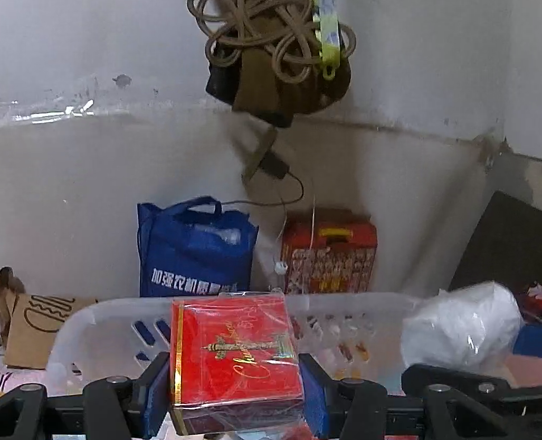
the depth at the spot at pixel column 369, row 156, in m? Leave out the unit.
1.037

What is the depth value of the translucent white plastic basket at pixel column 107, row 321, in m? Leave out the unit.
0.243

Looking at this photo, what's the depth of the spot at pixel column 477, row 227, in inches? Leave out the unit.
47.5

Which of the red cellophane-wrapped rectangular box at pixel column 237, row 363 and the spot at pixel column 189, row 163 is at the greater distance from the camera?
spot at pixel column 189, row 163

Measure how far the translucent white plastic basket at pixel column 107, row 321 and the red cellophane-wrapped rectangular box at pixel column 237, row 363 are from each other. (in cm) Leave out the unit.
14.9

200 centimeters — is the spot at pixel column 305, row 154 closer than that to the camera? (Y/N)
Y.

